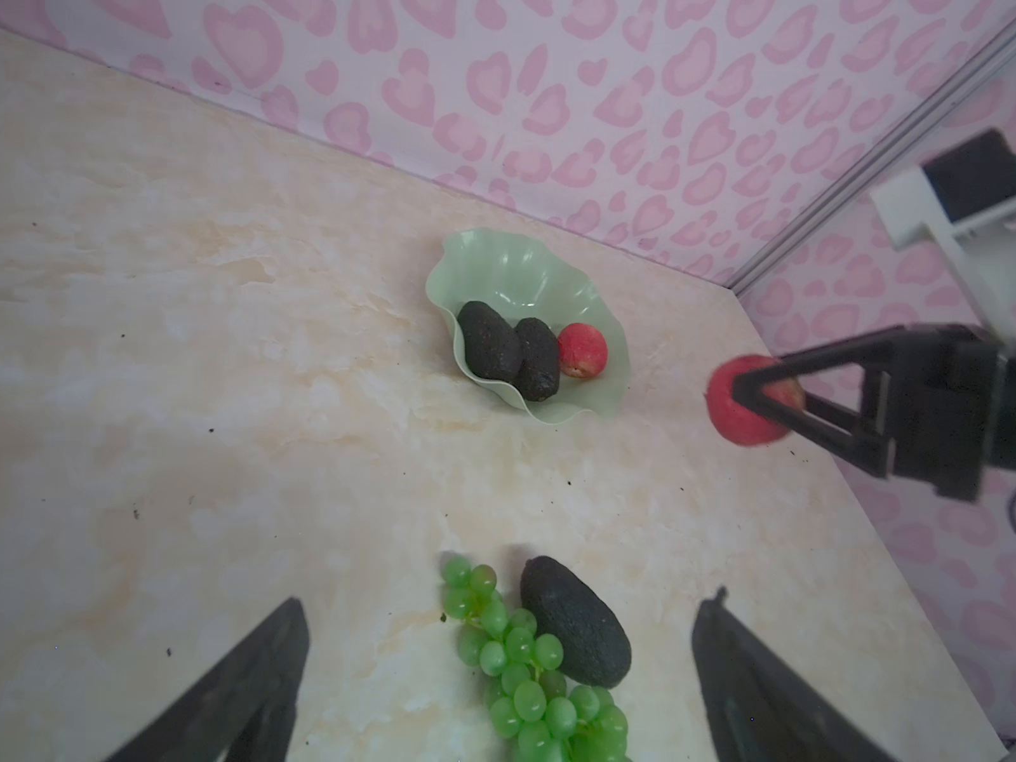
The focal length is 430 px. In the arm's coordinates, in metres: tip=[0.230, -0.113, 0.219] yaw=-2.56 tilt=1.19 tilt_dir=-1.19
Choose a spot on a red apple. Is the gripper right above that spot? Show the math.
Red apple: pixel (582, 342)
Spot straight below the gripper: (322, 704)
Error right in the picture ≈ 0.174 m
Error up in the picture ≈ 0.278 m
Picture right, in the arm's axes = (cos(yaw), sin(yaw)) = (cos(-2.56), sin(-2.56)) = (-0.836, -0.549)
Picture up, in the arm's axes = (-sin(yaw), cos(yaw)) = (0.549, -0.836)
Move = error right × picture right + error up × picture up = 0.174 × (-0.836, -0.549) + 0.278 × (0.549, -0.836) = (0.007, -0.328) m
New position = tip + move = (0.230, -0.113) + (0.007, -0.328) = (0.237, -0.441) m
Distance to move = √(0.007² + (-0.328)²) = 0.328 m
Lined up (within 0.02 m)? 0.328 ≥ 0.02, so no
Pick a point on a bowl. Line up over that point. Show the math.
Bowl: pixel (501, 268)
Spot straight below the gripper: (322, 704)
Error right in the picture ≈ 0.096 m
Error up in the picture ≈ 0.372 m
Picture right, in the arm's axes = (cos(yaw), sin(yaw)) = (cos(-2.56), sin(-2.56)) = (-0.836, -0.549)
Picture up, in the arm's axes = (-sin(yaw), cos(yaw)) = (0.549, -0.836)
Move = error right × picture right + error up × picture up = 0.096 × (-0.836, -0.549) + 0.372 × (0.549, -0.836) = (0.124, -0.364) m
New position = tip + move = (0.230, -0.113) + (0.124, -0.364) = (0.354, -0.477) m
Distance to move = √(0.124² + (-0.364)²) = 0.385 m
Lined up to begin with (within 0.02 m)? 0.385 ≥ 0.02, so no
